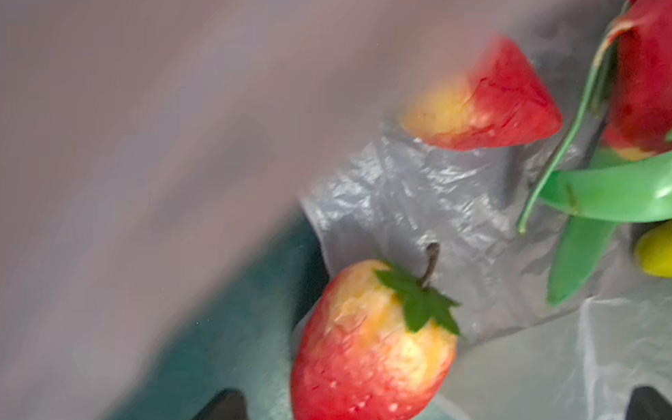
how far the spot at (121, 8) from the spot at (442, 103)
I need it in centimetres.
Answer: Best guess: 12.7 centimetres.
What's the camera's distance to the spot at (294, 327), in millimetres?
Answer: I'd estimate 212 millimetres.
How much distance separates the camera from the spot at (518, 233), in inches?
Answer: The camera is 8.0 inches from the spot at (518, 233).
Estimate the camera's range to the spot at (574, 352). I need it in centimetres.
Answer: Depth: 20.0 centimetres.
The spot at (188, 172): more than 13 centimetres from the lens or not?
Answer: Yep.
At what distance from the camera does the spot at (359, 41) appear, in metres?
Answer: The camera is 0.193 metres from the spot at (359, 41).
